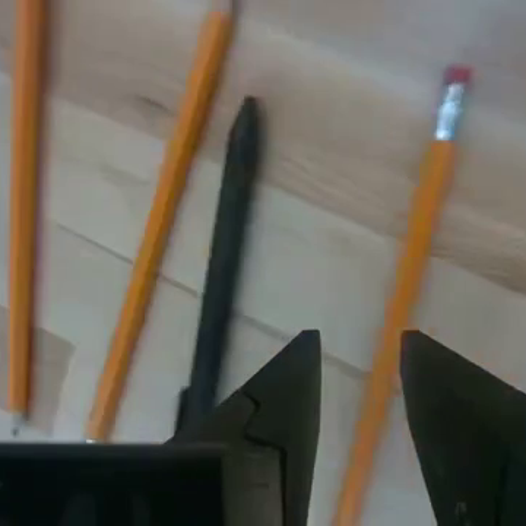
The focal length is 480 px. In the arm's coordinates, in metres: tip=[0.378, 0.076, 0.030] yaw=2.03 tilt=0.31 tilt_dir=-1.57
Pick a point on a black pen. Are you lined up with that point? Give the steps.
Black pen: at (222, 249)
Spot straight below the gripper: (387, 298)
Error right in the image ≈ -0.052 m
Error up in the image ≈ 0.014 m
Image right, in the arm's axes = (cos(yaw), sin(yaw)) = (cos(2.03), sin(2.03)) = (-0.443, 0.896)
Image up, in the arm's axes = (-sin(yaw), cos(yaw)) = (-0.896, -0.443)
Move = error right · image right + error up · image up = -0.052 · (-0.443, 0.896) + 0.014 · (-0.896, -0.443) = (0.010, -0.053) m
New position = tip + move = (0.378, 0.076) + (0.010, -0.053) = (0.388, 0.023) m
Distance to move = √(0.010² + (-0.053)²) = 0.054 m
Lined up (within 0.02 m)? 0.054 ≥ 0.02, so no
